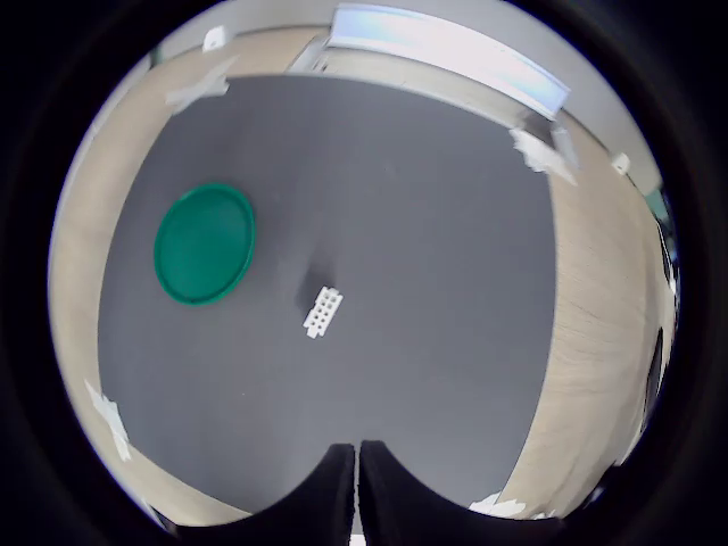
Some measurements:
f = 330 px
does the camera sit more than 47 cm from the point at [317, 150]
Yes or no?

no

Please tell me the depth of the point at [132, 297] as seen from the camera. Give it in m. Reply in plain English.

Relative to the camera, the point at [132, 297] sits at a depth of 0.175 m.

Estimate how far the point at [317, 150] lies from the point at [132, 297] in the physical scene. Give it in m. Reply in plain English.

The direct distance between the point at [132, 297] and the point at [317, 150] works out to 0.188 m.

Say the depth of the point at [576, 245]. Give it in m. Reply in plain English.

From the lens, the point at [576, 245] is about 0.239 m away.

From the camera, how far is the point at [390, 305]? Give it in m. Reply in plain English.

Measured from the camera, the point at [390, 305] is 0.203 m away.

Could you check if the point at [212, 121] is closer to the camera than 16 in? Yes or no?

yes

